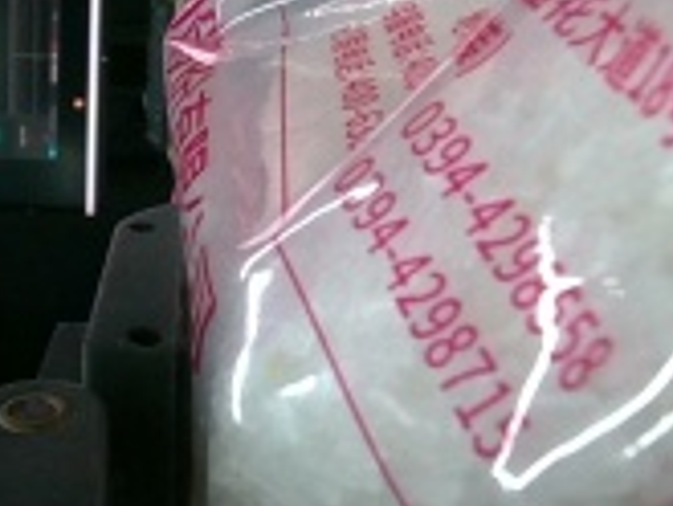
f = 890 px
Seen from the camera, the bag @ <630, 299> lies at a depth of 6.4 cm.
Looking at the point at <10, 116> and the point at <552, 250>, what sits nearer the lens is the point at <552, 250>.
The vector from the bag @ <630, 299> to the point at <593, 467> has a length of 1.2 cm.
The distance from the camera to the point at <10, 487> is 6.5 cm.
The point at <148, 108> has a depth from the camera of 162.7 cm.
